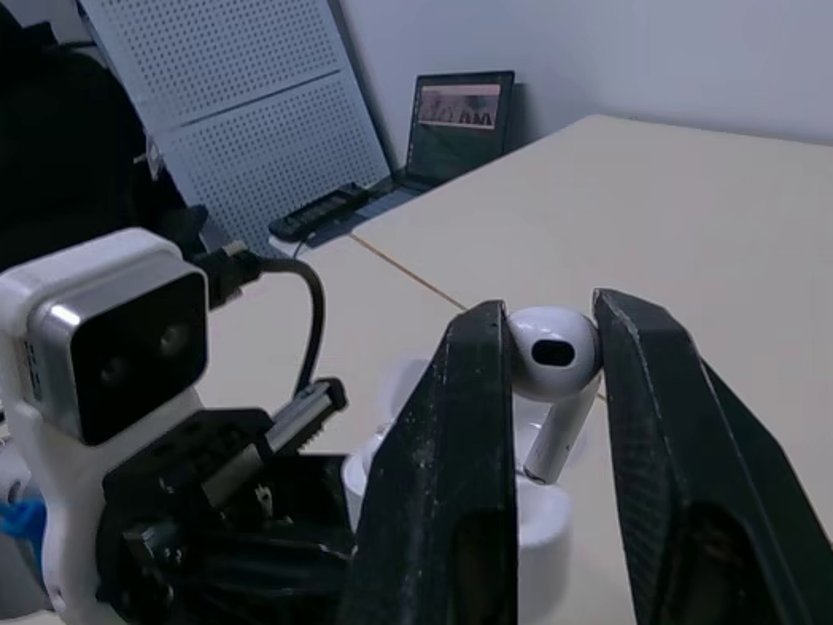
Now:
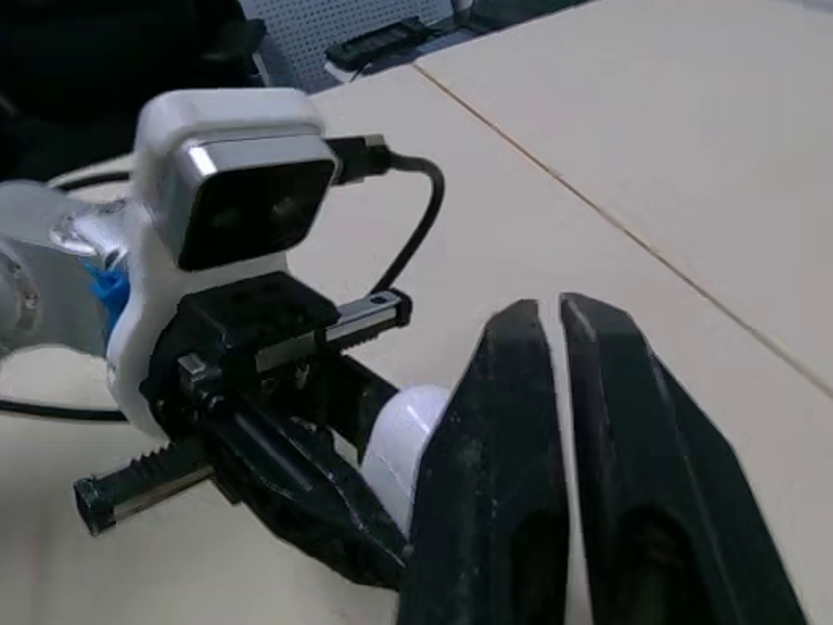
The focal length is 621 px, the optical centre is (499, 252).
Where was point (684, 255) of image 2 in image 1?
hidden
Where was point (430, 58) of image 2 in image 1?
[373, 222]
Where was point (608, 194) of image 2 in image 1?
hidden
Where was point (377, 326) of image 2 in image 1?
moved
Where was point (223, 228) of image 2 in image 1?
moved
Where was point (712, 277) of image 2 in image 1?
hidden
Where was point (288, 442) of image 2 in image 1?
on the gripper
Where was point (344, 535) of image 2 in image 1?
on the gripper
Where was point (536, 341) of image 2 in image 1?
on the gripper
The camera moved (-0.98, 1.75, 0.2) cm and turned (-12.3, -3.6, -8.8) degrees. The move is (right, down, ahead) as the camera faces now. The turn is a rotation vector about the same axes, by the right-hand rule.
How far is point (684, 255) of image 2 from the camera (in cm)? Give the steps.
Same point in image 1: hidden, so can't triangulate
Estimated depth ≈ 39.3 cm
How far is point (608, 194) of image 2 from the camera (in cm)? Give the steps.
Same point in image 1: hidden, so can't triangulate
Estimated depth ≈ 45.7 cm
